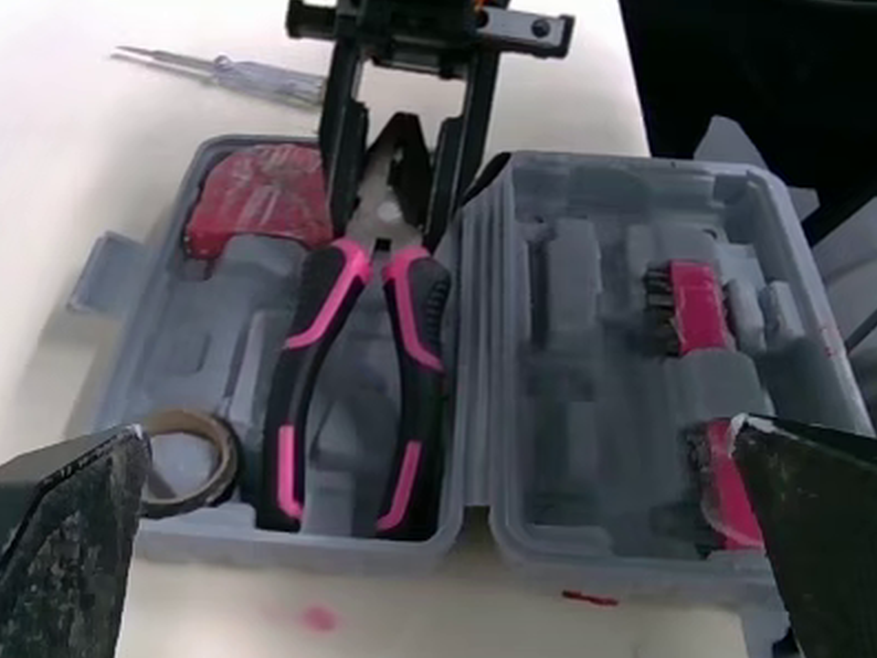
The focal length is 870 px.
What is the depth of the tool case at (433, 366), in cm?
28.7
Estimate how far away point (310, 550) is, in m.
0.248
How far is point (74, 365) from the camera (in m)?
0.310
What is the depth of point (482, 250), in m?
0.322
